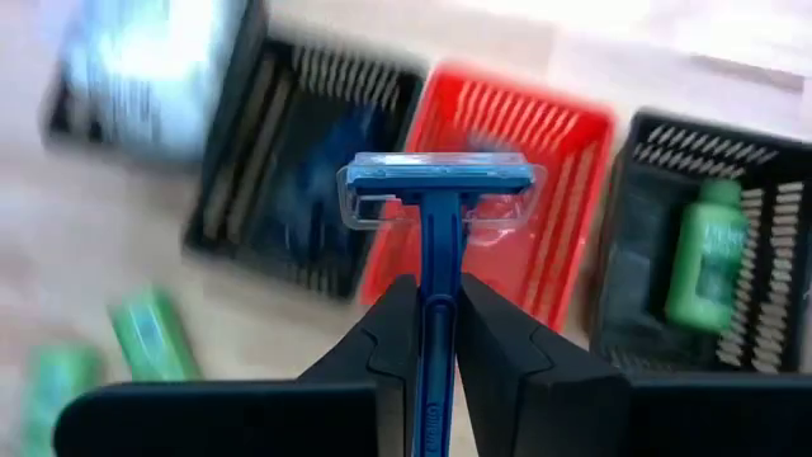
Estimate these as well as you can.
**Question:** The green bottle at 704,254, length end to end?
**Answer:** My estimate is 10.0 centimeters.

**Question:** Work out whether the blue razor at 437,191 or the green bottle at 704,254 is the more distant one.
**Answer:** The green bottle is further.

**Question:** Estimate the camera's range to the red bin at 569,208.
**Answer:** Around 26.2 centimeters.

